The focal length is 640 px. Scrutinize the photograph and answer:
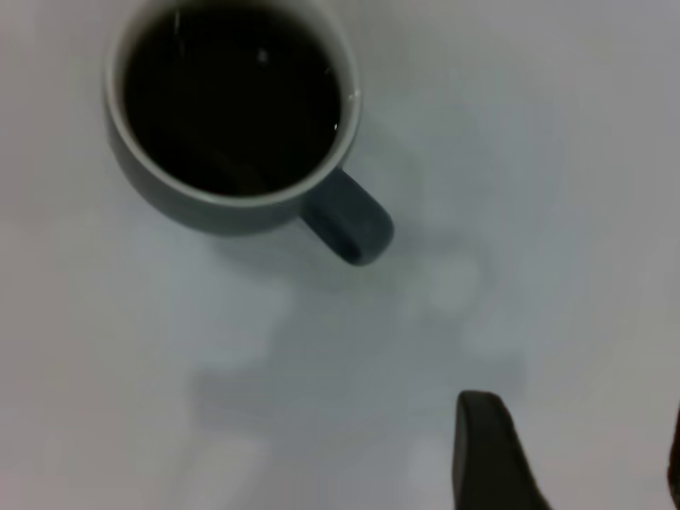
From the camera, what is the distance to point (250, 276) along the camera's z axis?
0.253 meters

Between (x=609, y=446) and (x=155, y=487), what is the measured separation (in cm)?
19.5

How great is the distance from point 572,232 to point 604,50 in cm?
8.2

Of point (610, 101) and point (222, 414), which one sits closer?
point (222, 414)

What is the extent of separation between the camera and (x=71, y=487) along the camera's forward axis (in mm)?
239

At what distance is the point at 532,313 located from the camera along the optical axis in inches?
11.04

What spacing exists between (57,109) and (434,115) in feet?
0.480

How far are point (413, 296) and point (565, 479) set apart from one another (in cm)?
10.7

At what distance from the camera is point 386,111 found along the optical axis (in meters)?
0.267

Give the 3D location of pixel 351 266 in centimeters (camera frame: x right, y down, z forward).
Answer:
(0.7, 0.2, 26.3)

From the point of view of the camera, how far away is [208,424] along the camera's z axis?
9.84 inches

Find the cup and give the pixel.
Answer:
(191, 207)

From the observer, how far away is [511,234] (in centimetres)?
27.8

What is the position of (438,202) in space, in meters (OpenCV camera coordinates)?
(0.044, -0.024, 0.271)

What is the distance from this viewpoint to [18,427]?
0.235m

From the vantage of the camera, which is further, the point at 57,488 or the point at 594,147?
the point at 594,147

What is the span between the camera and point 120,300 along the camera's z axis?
0.795 feet
